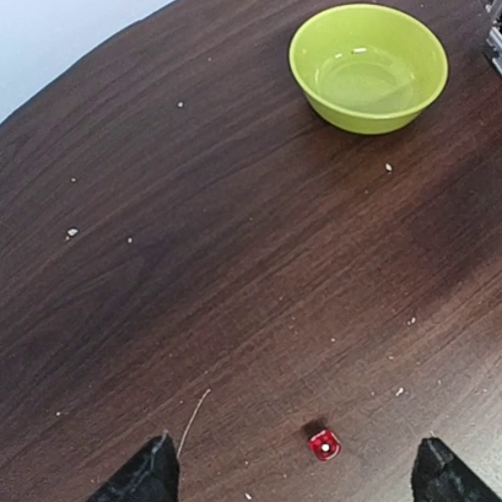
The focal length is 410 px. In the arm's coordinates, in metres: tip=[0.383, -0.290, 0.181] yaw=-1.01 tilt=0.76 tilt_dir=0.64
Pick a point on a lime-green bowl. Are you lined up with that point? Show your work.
Lime-green bowl: pixel (368, 66)
Where the gripper would land, going straight down: (312, 416)
Offset right in the image ≈ 0.050 m
Offset up in the image ≈ 0.262 m
Image right, in the arm's axes = (cos(yaw), sin(yaw)) = (cos(-1.01), sin(-1.01)) = (0.532, -0.847)
Image up, in the arm's axes = (-sin(yaw), cos(yaw)) = (0.847, 0.532)
Move = offset right × image right + offset up × image up = 0.050 × (0.532, -0.847) + 0.262 × (0.847, 0.532) = (0.249, 0.097) m
Goal = tip + move = (0.383, -0.290) + (0.249, 0.097) = (0.632, -0.193) m
Length of the move = √(0.249² + 0.097²) = 0.267 m
Lined up (within 0.02 m)? 0.267 ≥ 0.02, so no
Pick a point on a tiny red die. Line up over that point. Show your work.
Tiny red die: pixel (324, 443)
Where the gripper would land, going straight down: (312, 416)
Offset right in the image ≈ 0.008 m
Offset up in the image ≈ -0.017 m
Image right, in the arm's axes = (cos(yaw), sin(yaw)) = (cos(-1.01), sin(-1.01)) = (0.532, -0.847)
Image up, in the arm's axes = (-sin(yaw), cos(yaw)) = (0.847, 0.532)
Move = offset right × image right + offset up × image up = 0.008 × (0.532, -0.847) + (-0.017) × (0.847, 0.532) = (-0.010, -0.016) m
Goal = tip + move = (0.383, -0.290) + (-0.010, -0.016) = (0.373, -0.306) m
Length of the move = √((-0.010)² + (-0.016)²) = 0.019 m
Lined up before the move (within 0.02 m)? 0.019 < 0.02, so yes
